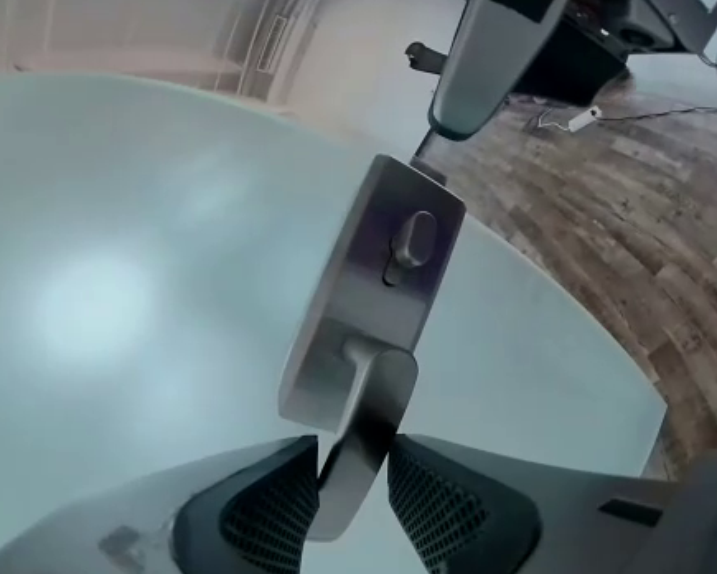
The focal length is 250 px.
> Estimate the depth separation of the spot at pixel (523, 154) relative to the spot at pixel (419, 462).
61.2in
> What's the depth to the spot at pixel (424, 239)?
5.2in
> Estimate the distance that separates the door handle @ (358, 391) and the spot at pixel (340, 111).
152.9in
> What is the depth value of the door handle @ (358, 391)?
3.7in
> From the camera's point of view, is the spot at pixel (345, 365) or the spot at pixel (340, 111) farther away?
The spot at pixel (340, 111)
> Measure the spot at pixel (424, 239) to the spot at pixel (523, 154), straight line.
85.7in
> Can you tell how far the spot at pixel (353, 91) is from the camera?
115.1in
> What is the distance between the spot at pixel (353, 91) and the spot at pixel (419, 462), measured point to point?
154.0in
